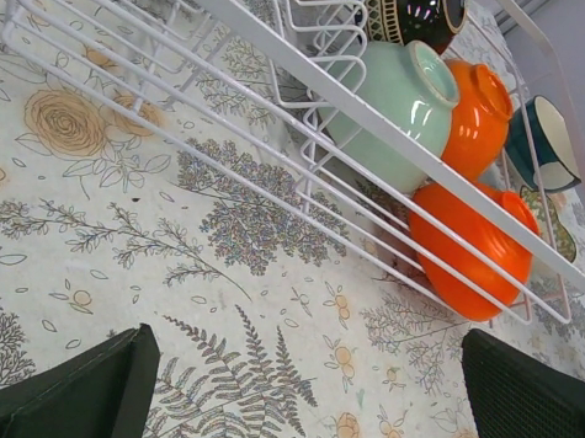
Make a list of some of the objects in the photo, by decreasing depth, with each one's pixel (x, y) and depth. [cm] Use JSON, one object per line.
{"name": "dark teal cup", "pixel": [559, 170], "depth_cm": 59.9}
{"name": "orange bowl", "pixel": [484, 111], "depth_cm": 44.1}
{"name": "orange bowl", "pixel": [447, 208], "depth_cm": 37.1}
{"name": "light green bowl", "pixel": [410, 85], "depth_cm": 35.2}

